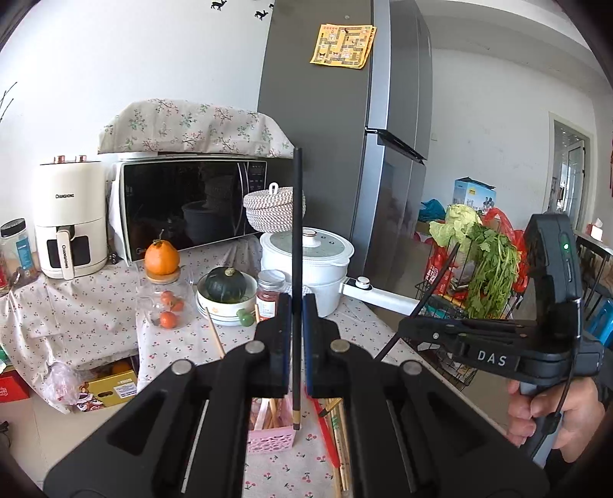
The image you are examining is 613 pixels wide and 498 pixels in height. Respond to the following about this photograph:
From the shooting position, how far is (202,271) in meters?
0.700

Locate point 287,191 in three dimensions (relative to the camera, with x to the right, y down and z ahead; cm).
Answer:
(-2.1, -12.8, 59.6)

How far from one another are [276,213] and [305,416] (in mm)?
455

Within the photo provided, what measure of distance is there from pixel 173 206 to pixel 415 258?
194.7 cm

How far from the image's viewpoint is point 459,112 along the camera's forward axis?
2.063m

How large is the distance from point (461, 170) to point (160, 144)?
2.983m

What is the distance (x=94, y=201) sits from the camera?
0.426 metres

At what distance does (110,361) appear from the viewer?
0.452 m

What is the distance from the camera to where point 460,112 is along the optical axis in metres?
2.049

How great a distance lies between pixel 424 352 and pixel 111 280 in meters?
0.915

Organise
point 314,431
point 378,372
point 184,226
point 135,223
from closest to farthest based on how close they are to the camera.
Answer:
point 378,372
point 314,431
point 135,223
point 184,226

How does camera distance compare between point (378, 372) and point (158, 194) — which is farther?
point (158, 194)

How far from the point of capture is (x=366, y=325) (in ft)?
1.871

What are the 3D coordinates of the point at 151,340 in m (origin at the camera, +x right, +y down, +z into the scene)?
(-0.314, 0.217, 0.409)

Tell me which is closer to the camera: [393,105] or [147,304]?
[147,304]

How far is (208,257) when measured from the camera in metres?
0.712

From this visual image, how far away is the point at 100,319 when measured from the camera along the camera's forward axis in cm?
44.5
